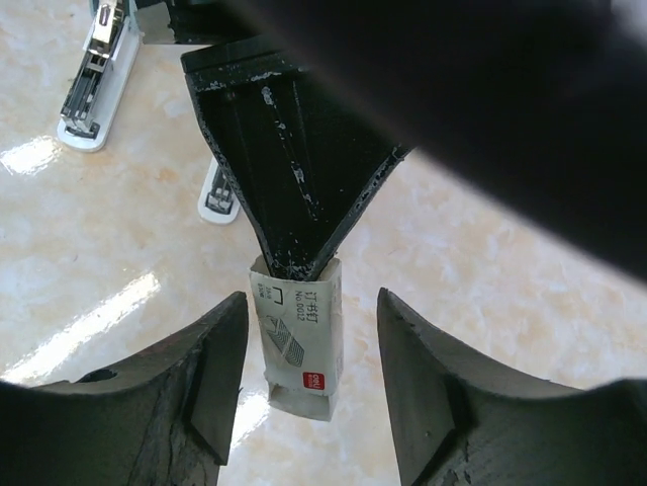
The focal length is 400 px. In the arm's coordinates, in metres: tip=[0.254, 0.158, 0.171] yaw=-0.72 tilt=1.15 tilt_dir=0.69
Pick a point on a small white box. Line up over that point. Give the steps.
Small white box: at (299, 313)
Spot straight below the gripper: (313, 300)
Error right in the image ≈ -0.007 m
Error up in the image ≈ -0.005 m
Image right, in the arm's axes = (cos(yaw), sin(yaw)) = (cos(-0.72), sin(-0.72)) = (0.752, -0.659)
Image up, in the arm's axes = (-sin(yaw), cos(yaw)) = (0.659, 0.752)
Move = error right × image right + error up × image up = -0.007 × (0.752, -0.659) + (-0.005) × (0.659, 0.752) = (-0.009, 0.001) m
New position = tip + move = (0.254, 0.158) + (-0.009, 0.001) = (0.245, 0.159) m
Distance to move = √((-0.009)² + 0.001²) = 0.009 m
Already lined up (within 0.02 m)? 0.009 < 0.02, so yes
